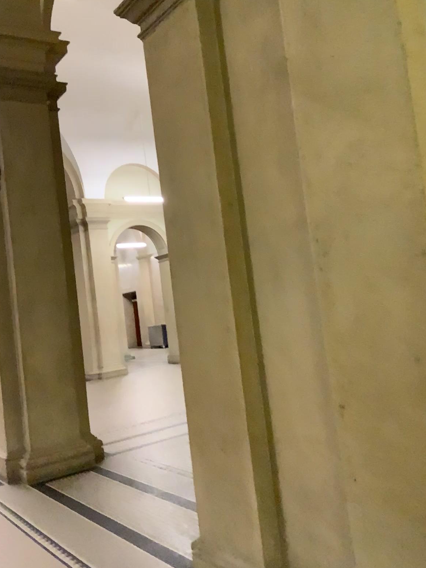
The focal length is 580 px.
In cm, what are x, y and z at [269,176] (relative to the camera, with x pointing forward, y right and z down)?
(257, 25, -48)

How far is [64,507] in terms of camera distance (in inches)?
186

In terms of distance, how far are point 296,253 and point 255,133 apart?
24.5 inches

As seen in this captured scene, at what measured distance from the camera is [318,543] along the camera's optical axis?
2.48 metres

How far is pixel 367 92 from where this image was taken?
77.5 inches

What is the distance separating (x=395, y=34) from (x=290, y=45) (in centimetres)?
48

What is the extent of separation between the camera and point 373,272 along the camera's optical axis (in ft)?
6.63

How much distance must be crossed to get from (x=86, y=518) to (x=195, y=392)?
2.04m

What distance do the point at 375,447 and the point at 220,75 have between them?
71.0 inches

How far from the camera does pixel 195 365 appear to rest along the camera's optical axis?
9.76ft

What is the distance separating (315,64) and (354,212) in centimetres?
59

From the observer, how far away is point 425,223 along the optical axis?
187 centimetres

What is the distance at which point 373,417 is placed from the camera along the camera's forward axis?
2073 millimetres

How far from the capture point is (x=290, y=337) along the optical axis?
2.51 meters

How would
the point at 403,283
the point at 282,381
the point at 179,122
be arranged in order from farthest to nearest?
the point at 179,122 > the point at 282,381 > the point at 403,283

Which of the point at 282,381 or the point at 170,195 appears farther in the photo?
the point at 170,195

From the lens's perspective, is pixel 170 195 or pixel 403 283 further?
pixel 170 195

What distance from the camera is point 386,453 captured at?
2.03m

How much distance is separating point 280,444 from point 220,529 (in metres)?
0.63

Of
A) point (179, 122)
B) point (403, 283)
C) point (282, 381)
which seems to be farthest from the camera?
point (179, 122)

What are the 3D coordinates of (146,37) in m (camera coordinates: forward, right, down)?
(3.18, -0.37, -1.37)

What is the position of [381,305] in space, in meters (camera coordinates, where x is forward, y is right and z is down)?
(2.00, 0.58, 0.07)

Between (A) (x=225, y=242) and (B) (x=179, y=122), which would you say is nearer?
(A) (x=225, y=242)
